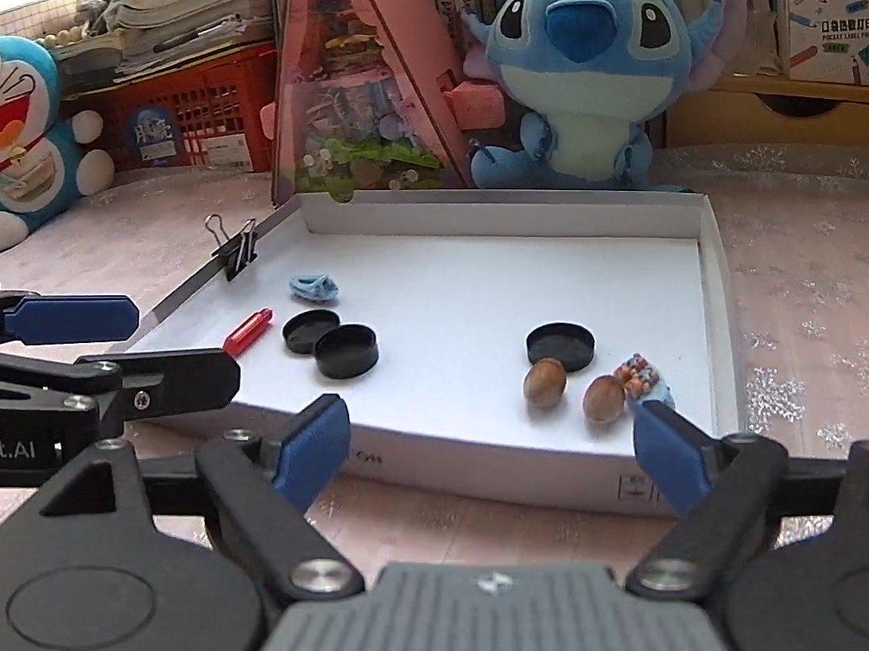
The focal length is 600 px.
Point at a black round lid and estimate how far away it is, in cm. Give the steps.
Position in the image: (568, 343)
Edge pixels: (527, 338), (593, 354)
Size in the image = sqrt((593 - 527)^2 + (354 - 338)^2) = 68 px
True size: about 3.4 cm
Distance = focal length * true size / size in the image = 600 * 3.4 / 68 = 30.0 cm
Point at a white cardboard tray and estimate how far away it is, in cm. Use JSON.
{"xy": [453, 274], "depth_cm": 36.9}
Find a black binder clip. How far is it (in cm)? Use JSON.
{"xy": [236, 249], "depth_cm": 36.1}
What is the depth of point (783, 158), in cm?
44.3
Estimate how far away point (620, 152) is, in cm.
40.0
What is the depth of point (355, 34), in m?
0.427
